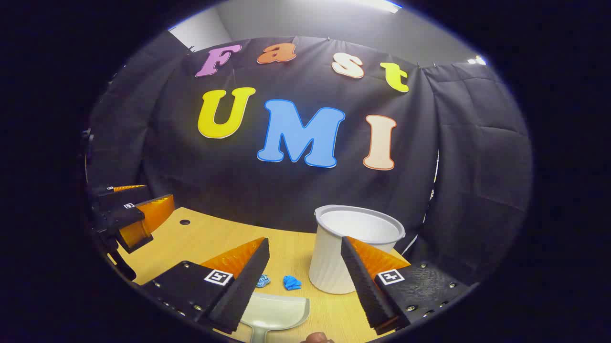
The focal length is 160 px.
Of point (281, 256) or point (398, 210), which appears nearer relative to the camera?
point (281, 256)

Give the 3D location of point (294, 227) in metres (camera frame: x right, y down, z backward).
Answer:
(-0.054, 0.272, -0.663)

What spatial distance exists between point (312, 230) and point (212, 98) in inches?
35.26

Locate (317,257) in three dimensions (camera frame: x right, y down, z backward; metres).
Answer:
(0.027, 0.223, -0.316)

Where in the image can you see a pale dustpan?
[277, 308]

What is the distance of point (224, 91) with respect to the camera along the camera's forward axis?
0.56m

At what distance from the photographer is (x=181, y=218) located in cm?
49.7

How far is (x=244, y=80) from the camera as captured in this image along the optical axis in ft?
1.87

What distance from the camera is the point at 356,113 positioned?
0.61 meters

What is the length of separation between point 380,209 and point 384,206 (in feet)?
0.10

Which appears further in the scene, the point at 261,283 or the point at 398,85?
the point at 398,85

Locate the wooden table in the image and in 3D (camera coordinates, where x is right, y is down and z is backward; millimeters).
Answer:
[215,238], at (-350, 275, -462)

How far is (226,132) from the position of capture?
599 millimetres

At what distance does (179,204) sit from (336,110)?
0.96 meters

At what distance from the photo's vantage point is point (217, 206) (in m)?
0.64

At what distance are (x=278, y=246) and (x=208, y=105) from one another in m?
0.80

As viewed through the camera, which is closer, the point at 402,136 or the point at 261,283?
the point at 261,283

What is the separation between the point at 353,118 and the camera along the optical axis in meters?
0.61

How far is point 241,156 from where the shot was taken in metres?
0.61

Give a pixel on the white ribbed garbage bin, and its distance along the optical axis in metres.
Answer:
(332, 260), 0.272 metres
